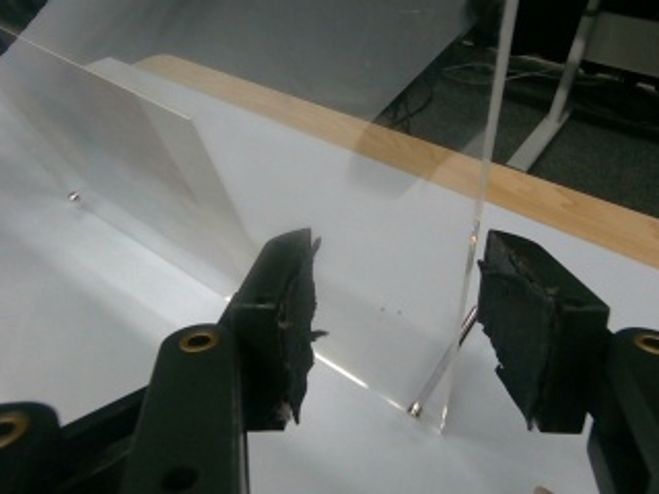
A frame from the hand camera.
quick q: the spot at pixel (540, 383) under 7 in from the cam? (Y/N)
Y
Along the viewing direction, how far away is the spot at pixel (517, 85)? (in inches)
71.9 in
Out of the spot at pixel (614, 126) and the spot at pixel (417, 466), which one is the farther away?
the spot at pixel (614, 126)
